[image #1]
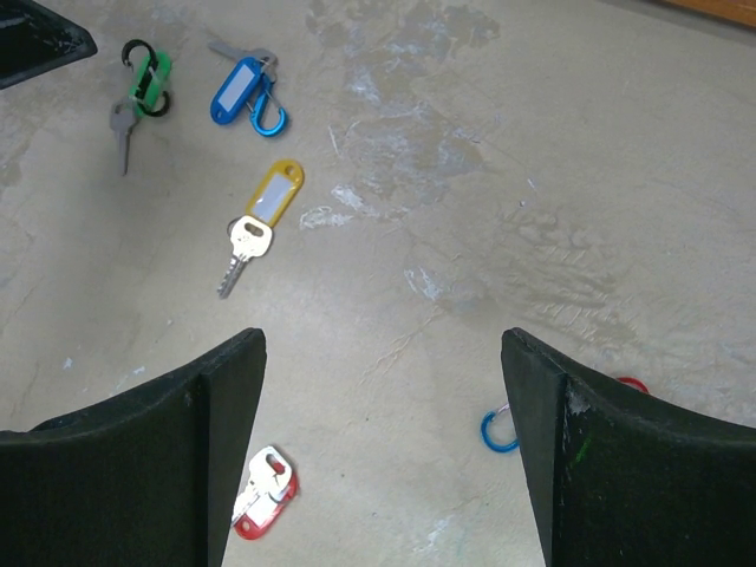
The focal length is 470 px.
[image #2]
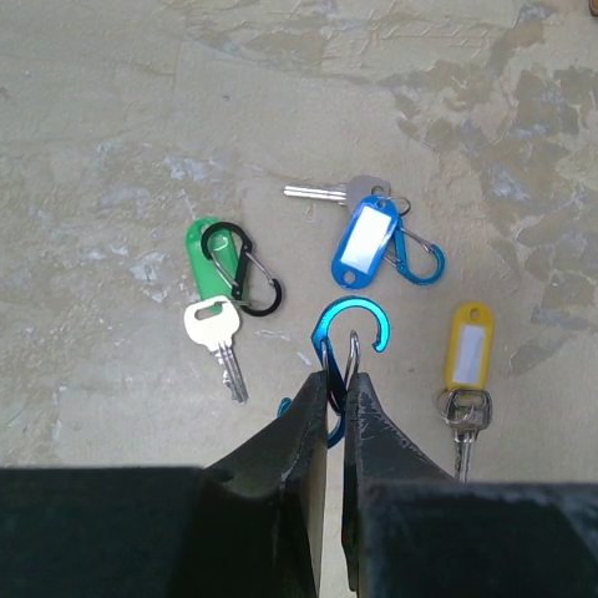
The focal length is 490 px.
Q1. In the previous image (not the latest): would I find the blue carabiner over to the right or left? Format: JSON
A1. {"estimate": "left"}

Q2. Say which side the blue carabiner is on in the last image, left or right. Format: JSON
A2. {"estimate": "right"}

